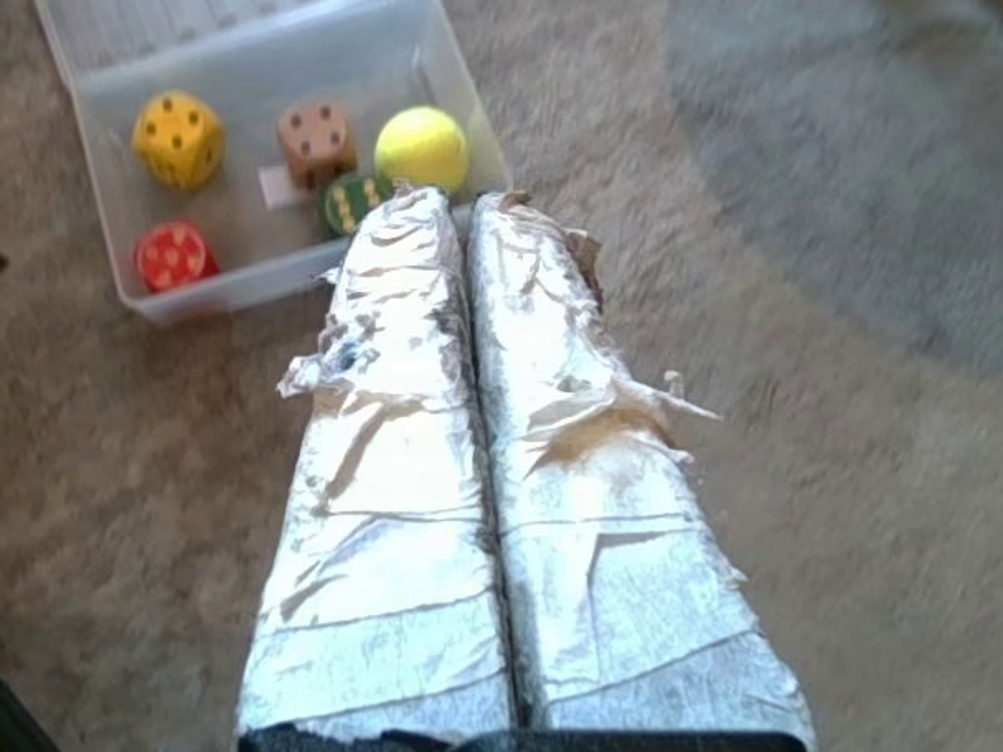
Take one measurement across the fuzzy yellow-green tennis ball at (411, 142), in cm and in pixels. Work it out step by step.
True size ≈ 6.4 cm
Edges: (380, 135), (468, 157)
Apparent size = √((468 − 380)² + (157 − 135)²) = 91 px
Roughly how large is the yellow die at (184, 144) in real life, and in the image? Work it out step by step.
True size ≈ 6.6 cm
Edges: (142, 112), (217, 169)
Apparent size = √((217 − 142)² + (169 − 112)²) = 94 px
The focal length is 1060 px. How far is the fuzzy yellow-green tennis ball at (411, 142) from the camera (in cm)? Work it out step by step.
Distance = focal length × true size ÷ apparent size = 1060 × 6.4 ÷ 91 = 74.5 cm
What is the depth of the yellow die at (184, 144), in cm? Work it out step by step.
Distance = focal length × true size ÷ apparent size = 1060 × 6.6 ÷ 94 = 74.4 cm
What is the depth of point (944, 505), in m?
0.71
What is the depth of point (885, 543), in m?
0.70
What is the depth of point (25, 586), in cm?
69.5
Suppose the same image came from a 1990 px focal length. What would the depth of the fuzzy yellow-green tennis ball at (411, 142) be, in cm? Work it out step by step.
Distance = focal length × true size ÷ apparent size = 1990 × 6.4 ÷ 91 = 140.0 cm
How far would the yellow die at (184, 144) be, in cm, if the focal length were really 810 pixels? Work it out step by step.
Distance = focal length × true size ÷ apparent size = 810 × 6.6 ÷ 94 = 56.9 cm
